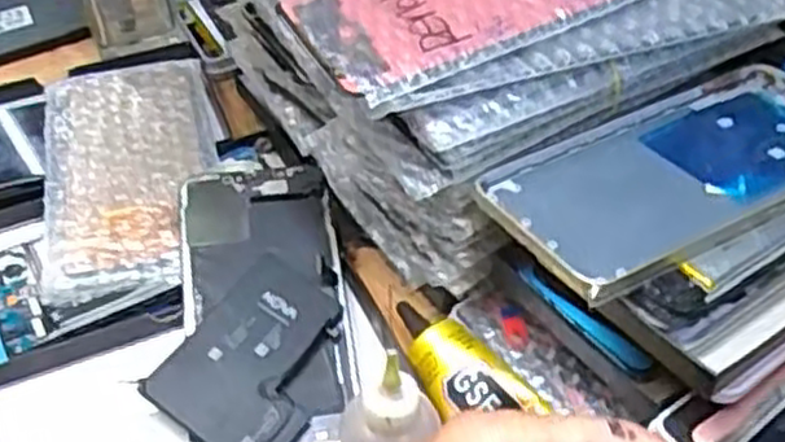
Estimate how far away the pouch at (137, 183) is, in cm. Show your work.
Edge pixels: (128, 67), (128, 289)
Actual span ≈ 12.0 cm
Apparent span = 289 − 67 = 222 px
Focal length ≈ 920 px
Distance from the camera = focal length × actual span ÷ apparent span = 920 × 12.0 ÷ 222 = 49.7 cm
